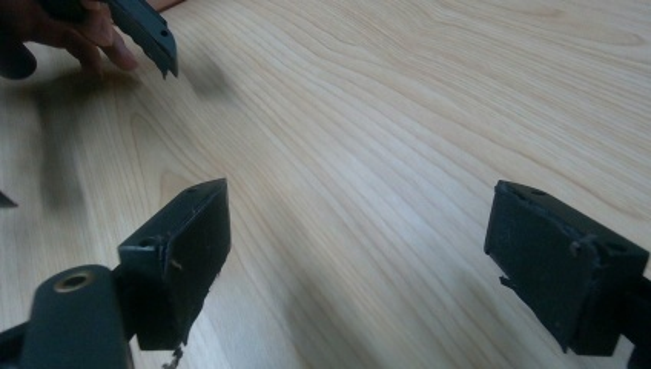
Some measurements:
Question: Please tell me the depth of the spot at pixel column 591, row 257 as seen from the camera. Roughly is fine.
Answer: It's roughly 6 cm from the lens.

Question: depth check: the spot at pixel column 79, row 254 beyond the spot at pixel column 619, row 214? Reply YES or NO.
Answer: YES

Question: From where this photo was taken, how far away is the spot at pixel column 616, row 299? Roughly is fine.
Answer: Depth: 6 cm.

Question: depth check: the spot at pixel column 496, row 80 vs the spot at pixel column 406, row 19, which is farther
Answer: The spot at pixel column 406, row 19 is the more distant one.

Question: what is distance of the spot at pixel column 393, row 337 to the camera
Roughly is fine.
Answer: Roughly 11 cm.

